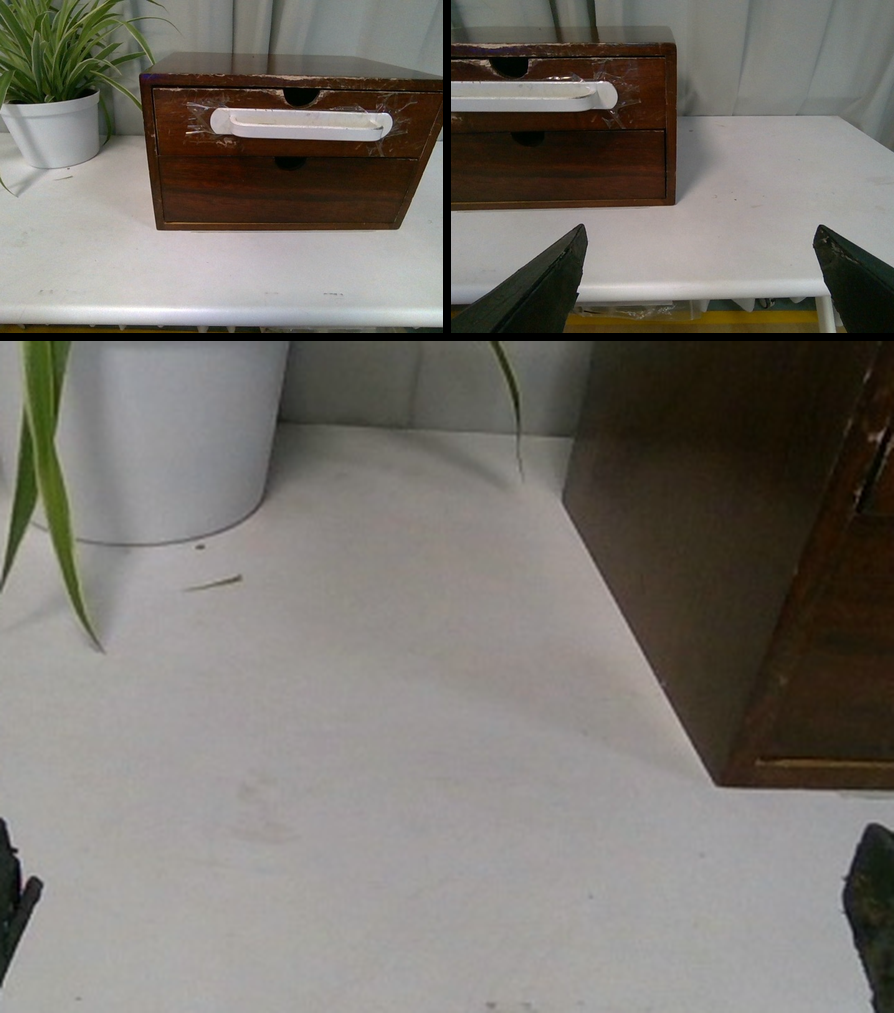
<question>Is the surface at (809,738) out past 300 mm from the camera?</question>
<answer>Yes.</answer>
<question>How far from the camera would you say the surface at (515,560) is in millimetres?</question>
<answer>539 mm.</answer>
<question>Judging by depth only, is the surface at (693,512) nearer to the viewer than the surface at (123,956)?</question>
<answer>No.</answer>
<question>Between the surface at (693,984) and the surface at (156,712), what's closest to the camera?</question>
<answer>The surface at (693,984).</answer>
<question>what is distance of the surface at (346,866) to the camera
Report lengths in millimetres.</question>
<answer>335 mm.</answer>
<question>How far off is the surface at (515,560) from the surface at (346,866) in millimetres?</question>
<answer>248 mm.</answer>
